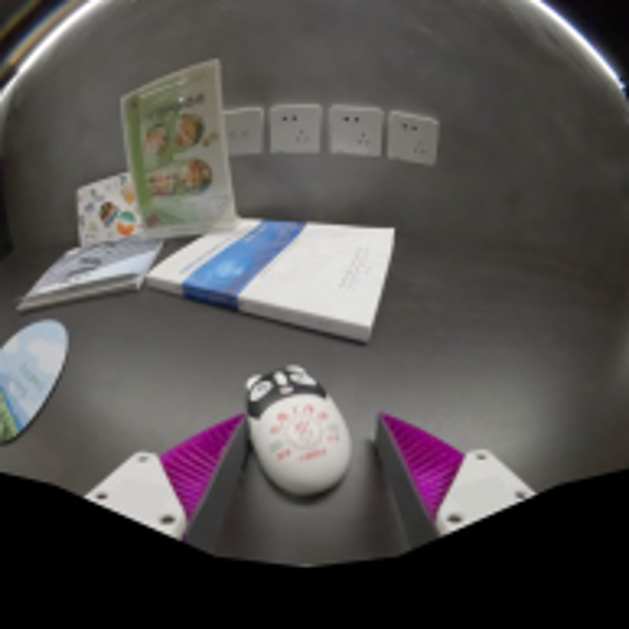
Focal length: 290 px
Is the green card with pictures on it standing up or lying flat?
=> It is standing upright, leaning back slightly.
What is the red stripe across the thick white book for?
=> The stripe across the thick white book is blue, not red, and it looks like part of the cover design.
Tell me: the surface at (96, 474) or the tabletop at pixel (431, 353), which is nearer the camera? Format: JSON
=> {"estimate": "surface at (96, 474)"}
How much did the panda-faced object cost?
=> Can't tell from the photo.
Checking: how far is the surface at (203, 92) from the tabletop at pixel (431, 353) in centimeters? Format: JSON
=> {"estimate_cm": 48.3}
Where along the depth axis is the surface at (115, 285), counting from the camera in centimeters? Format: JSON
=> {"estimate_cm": 33.8}
